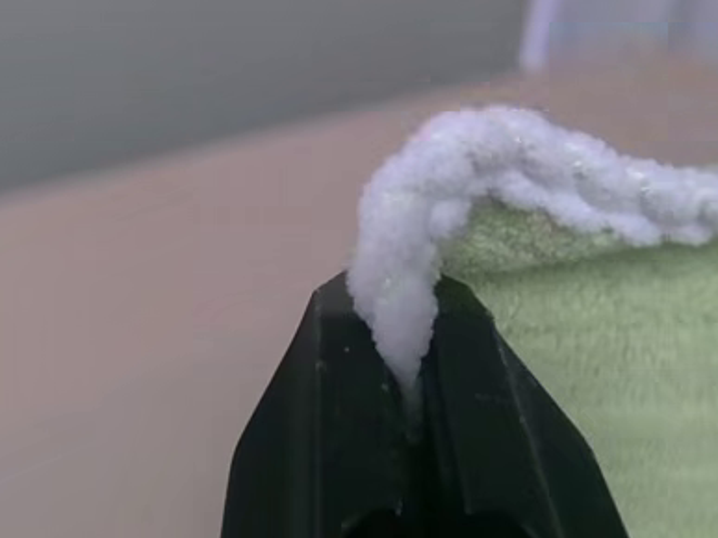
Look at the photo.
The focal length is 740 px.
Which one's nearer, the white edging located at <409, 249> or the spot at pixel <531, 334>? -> white edging located at <409, 249>
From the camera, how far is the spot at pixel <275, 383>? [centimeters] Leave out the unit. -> 7.0
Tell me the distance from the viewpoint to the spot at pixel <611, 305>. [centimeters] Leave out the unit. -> 10.1
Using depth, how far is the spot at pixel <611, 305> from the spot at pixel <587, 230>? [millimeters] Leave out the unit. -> 18
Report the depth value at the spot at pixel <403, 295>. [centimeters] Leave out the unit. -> 7.5
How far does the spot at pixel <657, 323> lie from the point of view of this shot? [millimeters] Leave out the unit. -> 103
